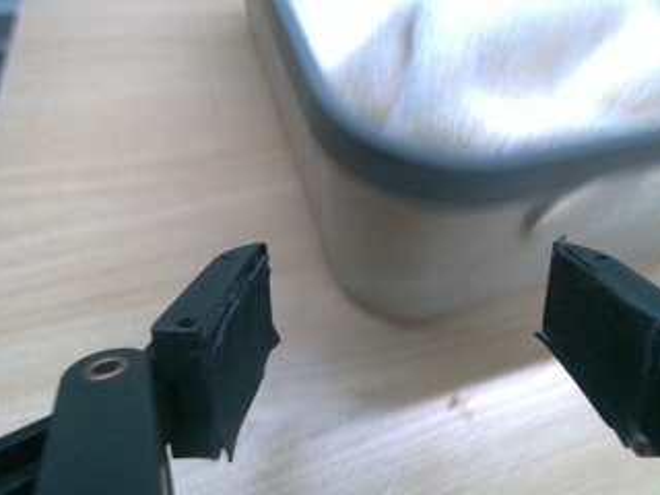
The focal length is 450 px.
**Question:** Does pixel 487,180 appear deeper in the image than pixel 316,411? (Y/N)
**Answer:** N

**Question:** Is the towel at pixel 545,71 located more distant from the camera compared to pixel 149,149? (Y/N)
**Answer:** N

**Question:** How far from the camera would you say pixel 106,69 is?
**Answer:** 260 mm

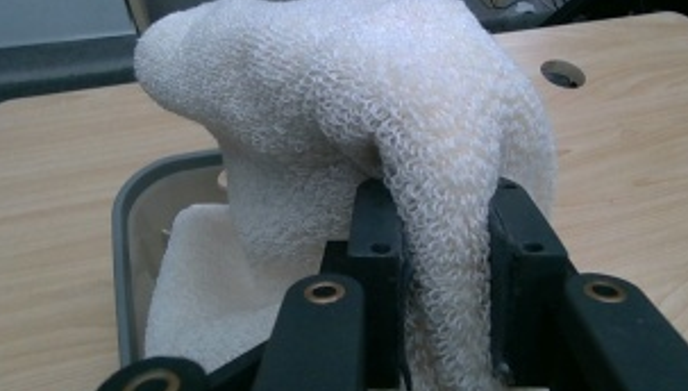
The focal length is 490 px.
**Question:** Does pixel 625,10 appear deeper in the image than the white towel at pixel 359,107? (Y/N)
**Answer:** Y

**Question:** Is the grey bin at pixel 126,255 located more distant from the camera compared to pixel 187,123? (Y/N)
**Answer:** N

**Question:** How far from the camera would you say pixel 598,130 is?
**Answer:** 458 mm

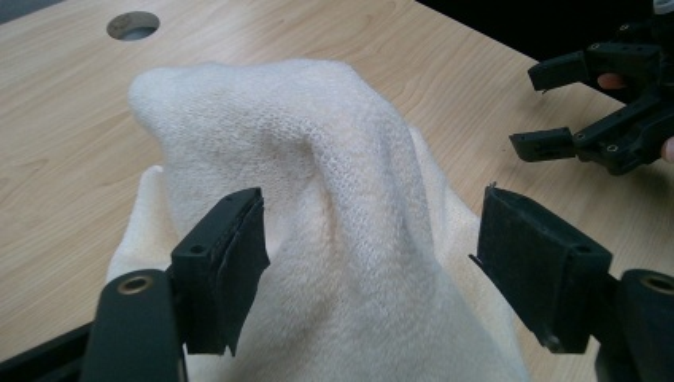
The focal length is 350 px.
**Question:** Does pixel 398,27 appear deeper in the image than pixel 528,336? (Y/N)
**Answer:** Y

**Question:** Is pixel 549,142 located more distant from the camera compared to pixel 253,207? (Y/N)
**Answer:** Y

**Question:** How far from the camera would you say pixel 581,188 is?
**Answer:** 266 mm

